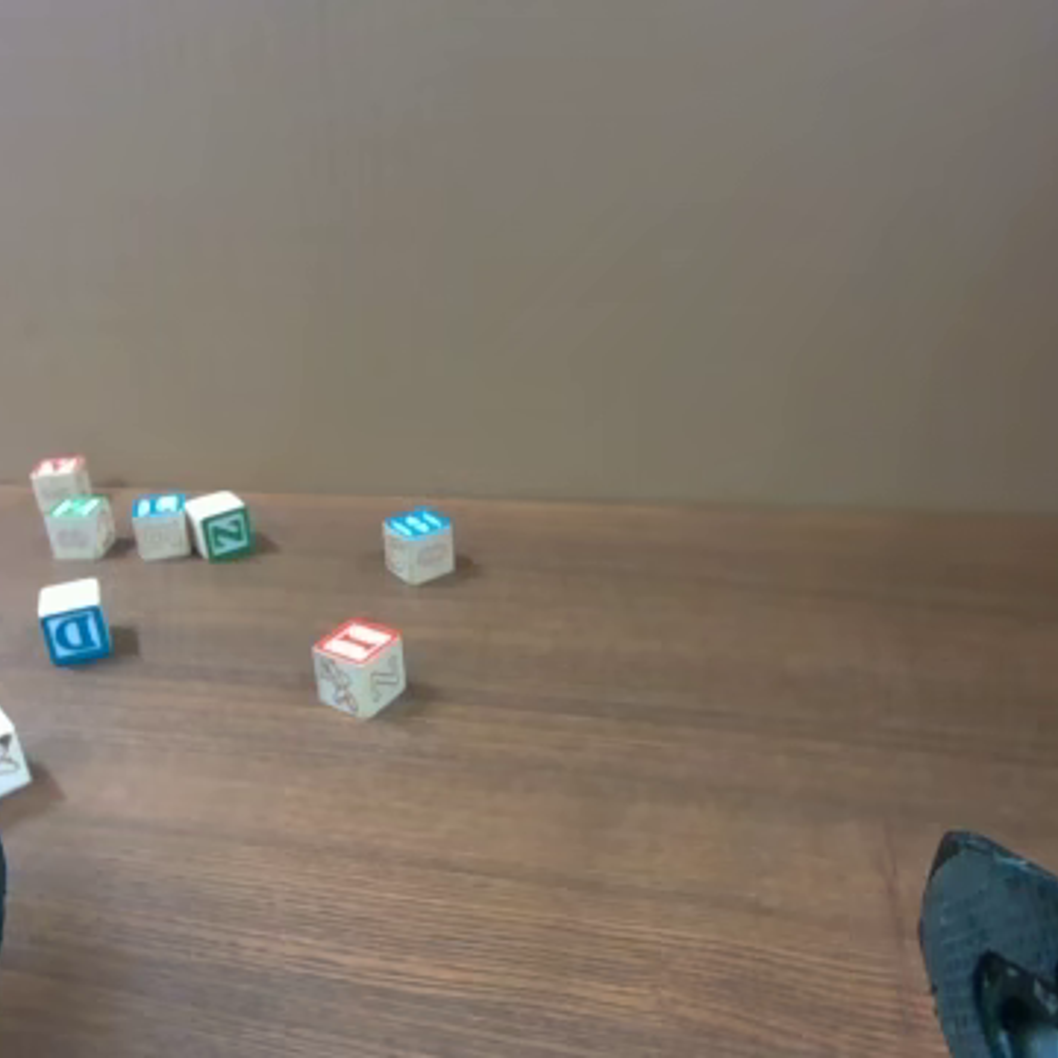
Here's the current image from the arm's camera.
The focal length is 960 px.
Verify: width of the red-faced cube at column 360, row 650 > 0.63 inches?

yep

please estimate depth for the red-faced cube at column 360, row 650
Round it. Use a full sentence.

From where the picture was taken, the red-faced cube at column 360, row 650 is about 16 inches away.

